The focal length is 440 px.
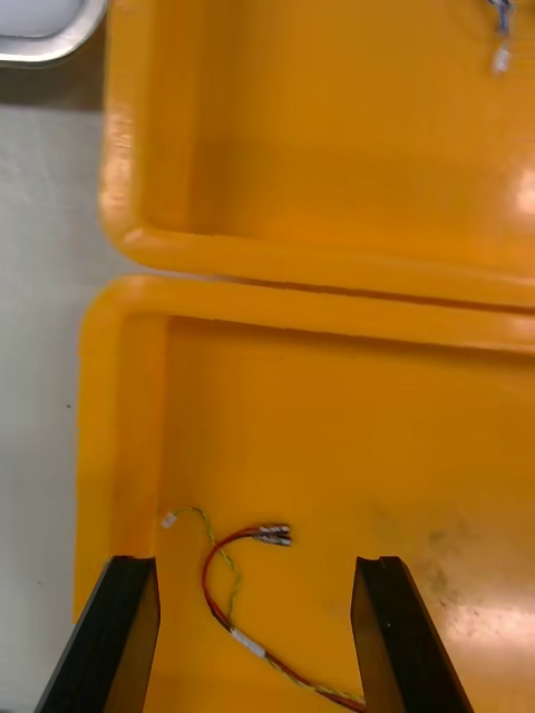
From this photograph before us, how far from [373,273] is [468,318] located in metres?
0.040

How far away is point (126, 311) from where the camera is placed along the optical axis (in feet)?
0.571

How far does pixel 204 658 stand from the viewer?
269mm

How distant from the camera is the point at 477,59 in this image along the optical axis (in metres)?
0.211

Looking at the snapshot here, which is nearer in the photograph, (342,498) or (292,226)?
(292,226)

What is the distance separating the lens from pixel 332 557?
25.4 centimetres

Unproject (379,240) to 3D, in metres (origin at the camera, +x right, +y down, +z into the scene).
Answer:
(0.063, -0.060, 0.227)

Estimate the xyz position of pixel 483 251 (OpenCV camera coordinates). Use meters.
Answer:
(0.116, -0.054, 0.225)

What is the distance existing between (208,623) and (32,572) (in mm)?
112

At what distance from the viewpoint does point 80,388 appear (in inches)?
7.13

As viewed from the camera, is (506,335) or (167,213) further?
(167,213)

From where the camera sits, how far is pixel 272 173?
22.5 cm

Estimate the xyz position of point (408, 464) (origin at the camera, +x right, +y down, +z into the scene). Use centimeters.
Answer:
(8.4, 6.0, 24.4)

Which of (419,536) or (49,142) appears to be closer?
(49,142)

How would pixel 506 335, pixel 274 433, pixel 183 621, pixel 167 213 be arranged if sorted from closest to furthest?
pixel 506 335
pixel 167 213
pixel 274 433
pixel 183 621

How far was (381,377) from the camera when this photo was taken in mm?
238

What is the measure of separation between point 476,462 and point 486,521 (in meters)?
0.036

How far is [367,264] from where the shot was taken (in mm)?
166

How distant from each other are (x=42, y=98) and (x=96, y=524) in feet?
0.697

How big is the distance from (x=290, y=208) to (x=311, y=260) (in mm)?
73

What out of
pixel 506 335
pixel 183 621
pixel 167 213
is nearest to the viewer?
pixel 506 335

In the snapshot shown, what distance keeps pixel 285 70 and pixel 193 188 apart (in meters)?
0.074

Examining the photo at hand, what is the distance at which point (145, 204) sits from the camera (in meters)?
0.172
